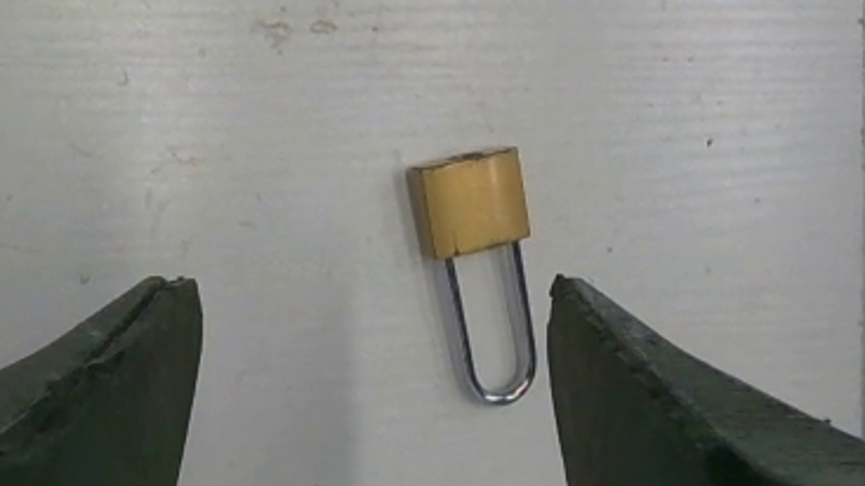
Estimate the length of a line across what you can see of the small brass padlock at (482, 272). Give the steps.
True span ≈ 7.5 cm
Opposite edges: (463, 156), (504, 403)
Apparent span = sqrt((504 - 463)^2 + (403 - 156)^2) = 250 px
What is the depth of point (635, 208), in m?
0.283
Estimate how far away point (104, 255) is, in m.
0.236
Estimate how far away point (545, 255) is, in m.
0.274
